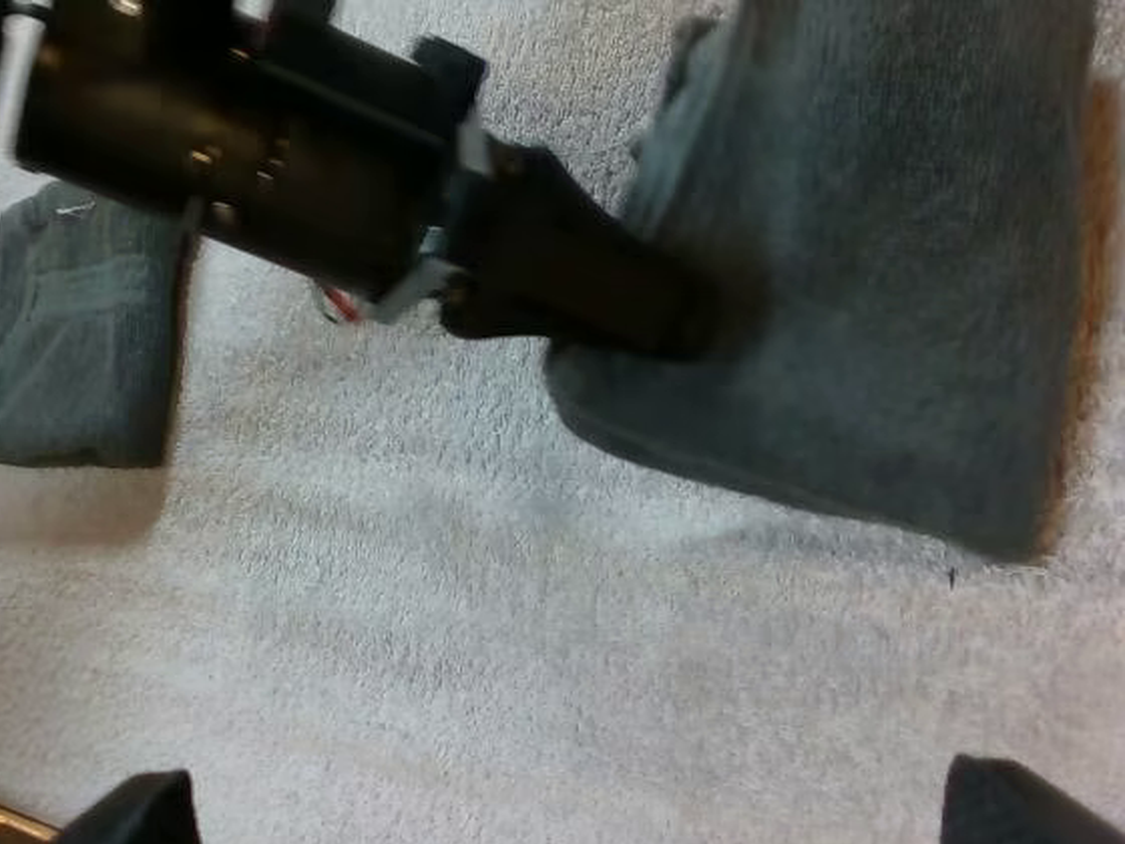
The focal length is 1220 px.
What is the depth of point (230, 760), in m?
0.50
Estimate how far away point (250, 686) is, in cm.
49.9
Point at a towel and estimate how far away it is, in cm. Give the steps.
Position in the image: (858, 161)
Edge pixels: (629, 223), (1080, 283)
Span in pixels = sqrt((1080 - 629)**2 + (283 - 223)**2) = 455 px
True span ~ 14.2 cm
Distance = focal length * true span / span in pixels = 1220 * 14.2 / 455 = 38.1 cm
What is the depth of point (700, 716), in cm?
38.2
